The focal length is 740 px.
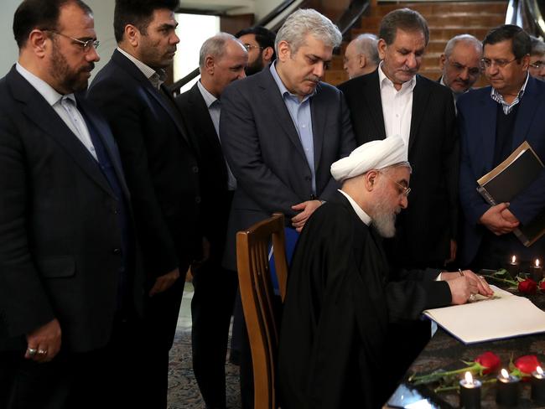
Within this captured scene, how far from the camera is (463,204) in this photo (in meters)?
3.57

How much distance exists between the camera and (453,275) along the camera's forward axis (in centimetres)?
252

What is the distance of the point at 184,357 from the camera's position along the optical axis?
4.35m

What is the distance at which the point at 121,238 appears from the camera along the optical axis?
2.41 meters

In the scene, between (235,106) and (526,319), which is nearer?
(526,319)

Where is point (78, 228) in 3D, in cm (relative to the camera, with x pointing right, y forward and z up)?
(-59, 225, -7)

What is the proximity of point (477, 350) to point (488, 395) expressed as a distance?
11.0 inches

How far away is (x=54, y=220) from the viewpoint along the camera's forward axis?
7.25ft

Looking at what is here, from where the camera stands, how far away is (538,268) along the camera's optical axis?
2.59 metres

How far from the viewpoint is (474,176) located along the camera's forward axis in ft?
11.8

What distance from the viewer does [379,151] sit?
2441mm

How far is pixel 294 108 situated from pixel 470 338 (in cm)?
167

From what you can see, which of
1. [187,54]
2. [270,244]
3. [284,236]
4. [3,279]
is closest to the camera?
[3,279]

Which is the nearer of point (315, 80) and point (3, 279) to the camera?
point (3, 279)

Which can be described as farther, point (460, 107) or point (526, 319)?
point (460, 107)

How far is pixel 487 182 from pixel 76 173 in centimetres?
193

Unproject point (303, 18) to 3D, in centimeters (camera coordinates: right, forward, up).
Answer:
(14, 321, 81)

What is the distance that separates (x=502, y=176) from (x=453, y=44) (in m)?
1.47

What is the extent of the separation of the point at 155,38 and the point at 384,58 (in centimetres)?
123

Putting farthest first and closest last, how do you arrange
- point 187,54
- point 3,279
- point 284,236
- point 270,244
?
1. point 187,54
2. point 270,244
3. point 284,236
4. point 3,279

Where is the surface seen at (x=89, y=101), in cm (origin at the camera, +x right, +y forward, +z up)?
(-63, 254, 35)

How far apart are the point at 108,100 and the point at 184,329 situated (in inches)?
94.7

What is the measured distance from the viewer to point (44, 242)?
220 centimetres
